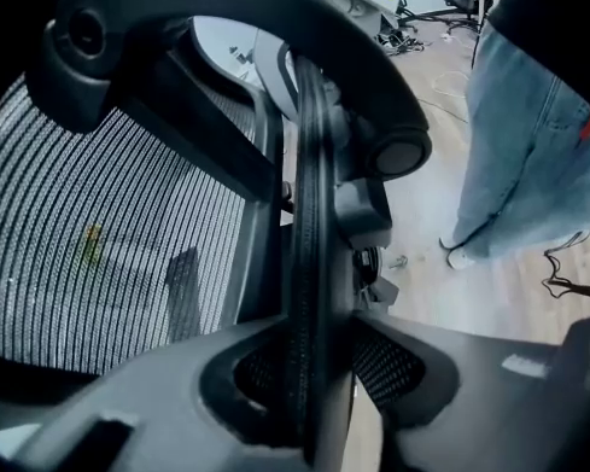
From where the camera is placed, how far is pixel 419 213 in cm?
89.4

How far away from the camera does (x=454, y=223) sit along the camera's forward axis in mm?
763

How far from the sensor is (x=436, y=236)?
812 millimetres

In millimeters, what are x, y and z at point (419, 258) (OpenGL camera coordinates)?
(656, -131, -835)

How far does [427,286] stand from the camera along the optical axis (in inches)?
30.61

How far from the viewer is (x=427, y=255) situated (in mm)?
815

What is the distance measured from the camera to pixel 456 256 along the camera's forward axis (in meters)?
0.70

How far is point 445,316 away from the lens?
2.252 ft

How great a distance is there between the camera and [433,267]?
2.569 feet

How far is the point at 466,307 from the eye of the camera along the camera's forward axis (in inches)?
25.16
